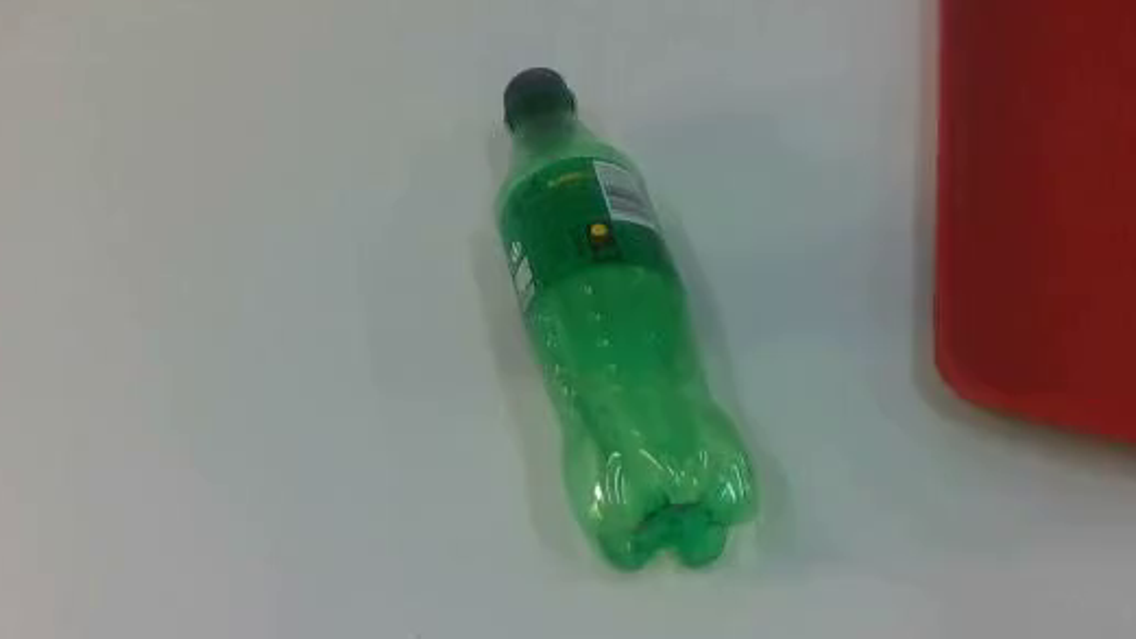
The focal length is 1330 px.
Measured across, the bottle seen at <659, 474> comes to 2 in.
